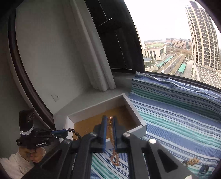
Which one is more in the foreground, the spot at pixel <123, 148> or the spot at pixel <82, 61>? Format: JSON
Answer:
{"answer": "spot at pixel <123, 148>"}
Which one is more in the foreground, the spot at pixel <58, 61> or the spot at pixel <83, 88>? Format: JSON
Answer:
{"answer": "spot at pixel <58, 61>"}
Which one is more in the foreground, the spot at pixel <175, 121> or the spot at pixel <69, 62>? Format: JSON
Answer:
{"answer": "spot at pixel <175, 121>"}
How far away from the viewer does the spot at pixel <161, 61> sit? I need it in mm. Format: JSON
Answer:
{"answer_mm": 568}
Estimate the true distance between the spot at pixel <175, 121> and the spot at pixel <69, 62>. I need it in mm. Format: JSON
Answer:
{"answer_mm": 1159}
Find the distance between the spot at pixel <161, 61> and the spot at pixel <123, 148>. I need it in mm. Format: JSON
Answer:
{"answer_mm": 732}
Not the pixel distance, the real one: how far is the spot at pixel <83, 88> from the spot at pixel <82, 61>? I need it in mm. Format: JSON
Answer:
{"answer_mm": 363}
